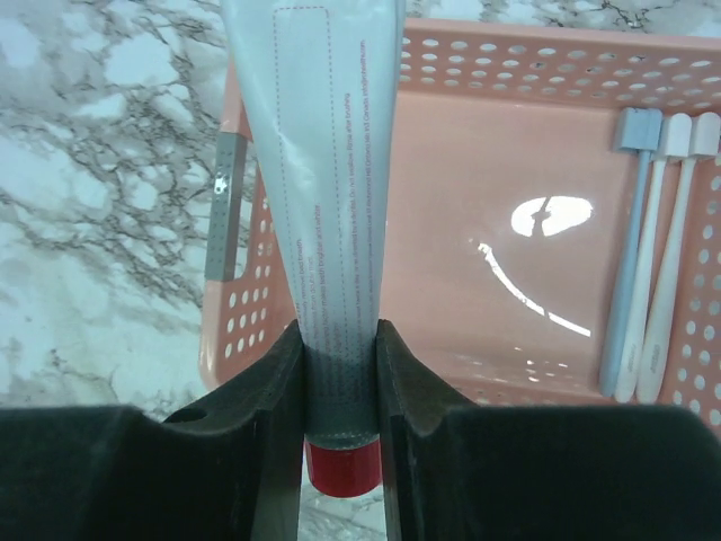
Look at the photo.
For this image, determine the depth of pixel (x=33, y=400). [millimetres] Depth: 352 millimeters.
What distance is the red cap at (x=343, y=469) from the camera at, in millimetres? The depth is 131 millimeters.
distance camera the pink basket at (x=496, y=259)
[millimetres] Maybe 300 millimeters.
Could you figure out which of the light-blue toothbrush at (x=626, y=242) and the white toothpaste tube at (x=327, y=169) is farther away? The light-blue toothbrush, it's more distant.
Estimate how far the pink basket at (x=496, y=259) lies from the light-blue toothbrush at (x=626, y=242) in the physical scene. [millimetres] It comes to 83 millimeters.
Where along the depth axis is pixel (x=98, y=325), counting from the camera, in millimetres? Pixel (x=98, y=325) sits about 341 millimeters away.
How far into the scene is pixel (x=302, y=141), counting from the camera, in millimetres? Depth: 100 millimeters.
